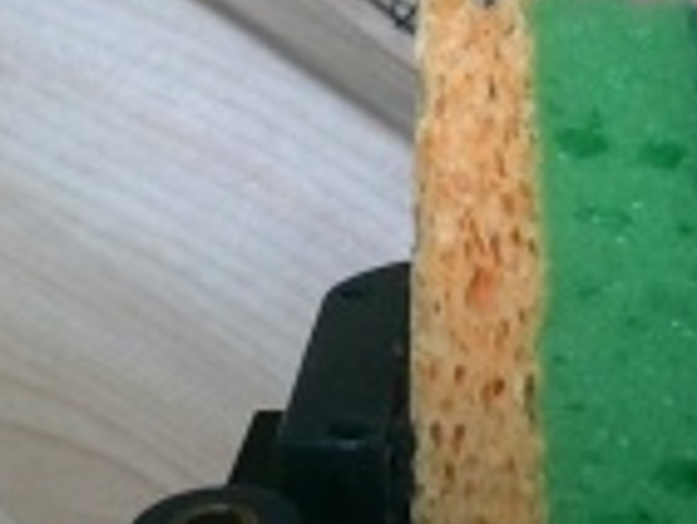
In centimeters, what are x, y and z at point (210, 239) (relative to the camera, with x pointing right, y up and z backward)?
(-2.9, 0.5, -23.4)

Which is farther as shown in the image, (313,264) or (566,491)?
(313,264)

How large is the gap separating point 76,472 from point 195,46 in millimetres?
95

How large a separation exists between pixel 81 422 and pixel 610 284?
0.176m

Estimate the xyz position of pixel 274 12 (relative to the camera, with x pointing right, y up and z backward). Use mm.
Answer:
(-16, 56, -244)

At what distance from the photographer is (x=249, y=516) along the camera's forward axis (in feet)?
0.240

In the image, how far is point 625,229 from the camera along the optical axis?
0.236 feet

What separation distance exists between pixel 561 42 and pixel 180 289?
6.46 inches

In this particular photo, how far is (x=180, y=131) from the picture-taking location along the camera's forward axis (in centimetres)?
24.0

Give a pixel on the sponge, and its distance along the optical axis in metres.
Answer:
(605,432), 0.069 metres

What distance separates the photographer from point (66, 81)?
24.4 cm

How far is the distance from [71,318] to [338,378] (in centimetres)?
15.9

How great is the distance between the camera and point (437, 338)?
2.95 inches

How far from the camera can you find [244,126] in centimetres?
23.9

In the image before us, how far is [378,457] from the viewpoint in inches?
2.91

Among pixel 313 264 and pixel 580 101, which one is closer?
pixel 580 101

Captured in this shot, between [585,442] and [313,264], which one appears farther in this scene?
[313,264]

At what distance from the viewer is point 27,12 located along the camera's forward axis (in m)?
0.248
